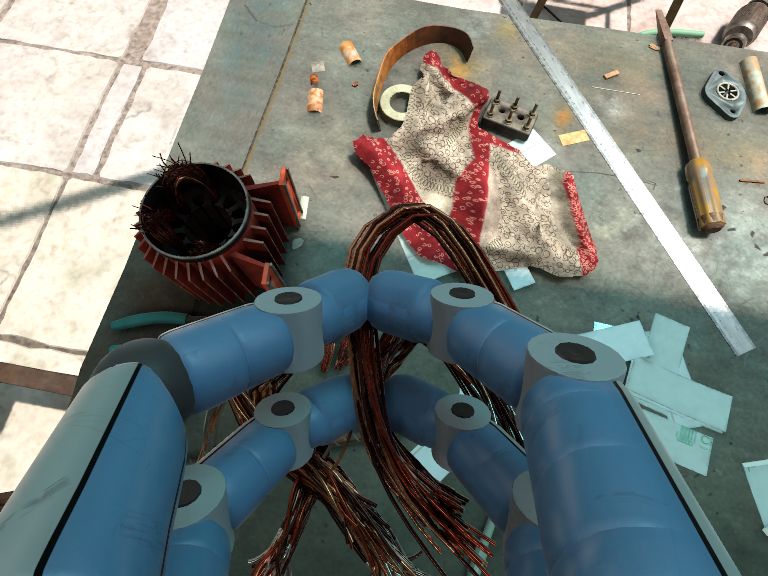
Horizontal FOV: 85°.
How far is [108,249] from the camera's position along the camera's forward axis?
4.408 ft

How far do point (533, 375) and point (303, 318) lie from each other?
0.167 ft

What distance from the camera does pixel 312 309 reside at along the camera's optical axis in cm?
9.8

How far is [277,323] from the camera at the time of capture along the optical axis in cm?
9.4

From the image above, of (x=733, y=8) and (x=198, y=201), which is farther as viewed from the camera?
(x=733, y=8)

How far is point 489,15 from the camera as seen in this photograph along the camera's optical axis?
60.8cm

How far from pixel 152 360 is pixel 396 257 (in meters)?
0.419

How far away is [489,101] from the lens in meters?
0.560

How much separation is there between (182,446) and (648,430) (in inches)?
2.76

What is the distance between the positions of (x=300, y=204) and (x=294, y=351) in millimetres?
403

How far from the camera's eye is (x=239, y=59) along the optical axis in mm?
573

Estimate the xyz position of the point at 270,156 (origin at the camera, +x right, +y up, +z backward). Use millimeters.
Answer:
(-142, 164, -528)

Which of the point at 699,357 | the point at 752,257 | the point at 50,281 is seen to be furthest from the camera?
the point at 50,281

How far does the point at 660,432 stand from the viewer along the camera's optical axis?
433 mm

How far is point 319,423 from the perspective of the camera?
12.2 centimetres

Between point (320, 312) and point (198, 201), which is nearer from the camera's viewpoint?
point (320, 312)

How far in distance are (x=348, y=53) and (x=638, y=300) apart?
0.482m

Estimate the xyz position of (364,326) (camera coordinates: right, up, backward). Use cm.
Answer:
(-0.6, -1.2, -12.9)

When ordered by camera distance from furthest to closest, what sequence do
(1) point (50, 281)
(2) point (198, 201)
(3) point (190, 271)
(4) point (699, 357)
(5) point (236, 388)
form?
(1) point (50, 281), (4) point (699, 357), (2) point (198, 201), (3) point (190, 271), (5) point (236, 388)

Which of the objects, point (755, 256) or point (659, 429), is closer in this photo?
point (659, 429)

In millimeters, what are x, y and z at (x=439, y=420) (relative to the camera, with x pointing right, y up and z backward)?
(16, -37, -119)

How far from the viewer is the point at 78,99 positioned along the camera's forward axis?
1520 mm

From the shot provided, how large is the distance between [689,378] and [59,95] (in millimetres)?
2003
